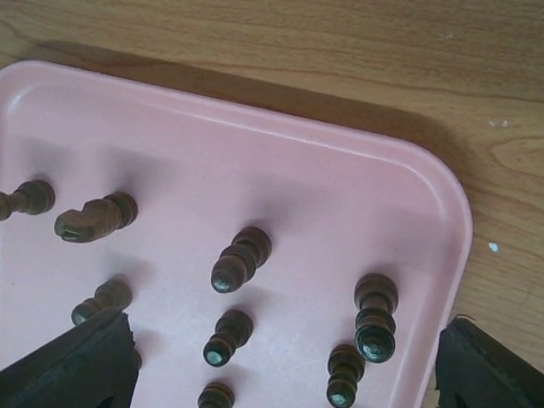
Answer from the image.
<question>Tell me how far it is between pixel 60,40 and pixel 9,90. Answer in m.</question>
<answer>About 0.033 meters, straight-line.</answer>
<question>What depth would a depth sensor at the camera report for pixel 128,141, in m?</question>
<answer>About 0.198 meters from the camera.</answer>
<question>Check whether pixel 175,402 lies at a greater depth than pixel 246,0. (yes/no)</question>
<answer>yes</answer>
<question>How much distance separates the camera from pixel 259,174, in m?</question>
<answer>0.186 meters from the camera.</answer>
